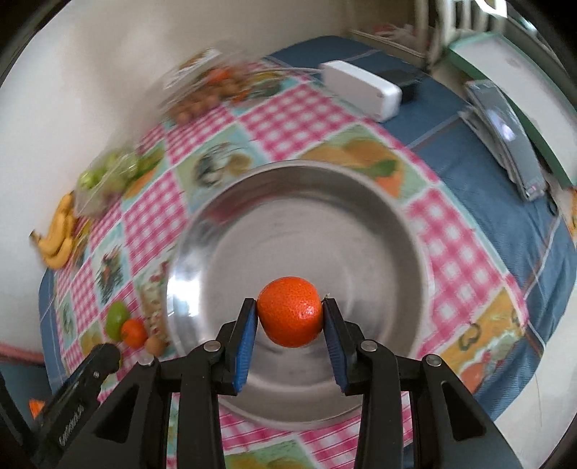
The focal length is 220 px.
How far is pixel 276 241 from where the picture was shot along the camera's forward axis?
21.3 cm

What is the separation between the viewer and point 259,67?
33.5 centimetres

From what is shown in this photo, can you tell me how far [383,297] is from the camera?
0.169 meters

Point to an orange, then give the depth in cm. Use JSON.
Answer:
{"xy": [290, 312], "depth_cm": 10.7}

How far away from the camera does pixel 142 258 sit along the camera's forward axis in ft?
0.844

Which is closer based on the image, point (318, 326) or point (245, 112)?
point (318, 326)

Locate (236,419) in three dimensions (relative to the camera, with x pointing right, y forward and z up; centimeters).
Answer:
(-5.0, 16.7, -17.0)

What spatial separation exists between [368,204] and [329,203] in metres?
0.038

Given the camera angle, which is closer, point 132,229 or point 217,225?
point 217,225

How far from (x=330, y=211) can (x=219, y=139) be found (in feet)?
0.648

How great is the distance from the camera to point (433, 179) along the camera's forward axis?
187 millimetres

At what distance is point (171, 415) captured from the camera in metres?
0.181

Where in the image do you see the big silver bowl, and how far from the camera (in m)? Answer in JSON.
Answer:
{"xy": [361, 224], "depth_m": 0.190}

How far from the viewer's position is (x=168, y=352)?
0.207 metres

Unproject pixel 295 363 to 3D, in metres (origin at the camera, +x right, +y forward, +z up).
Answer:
(0.007, 0.174, -0.100)

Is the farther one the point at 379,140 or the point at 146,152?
the point at 146,152

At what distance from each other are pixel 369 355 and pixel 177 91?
386 millimetres

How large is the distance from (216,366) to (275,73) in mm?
436

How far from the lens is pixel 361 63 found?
0.273 metres
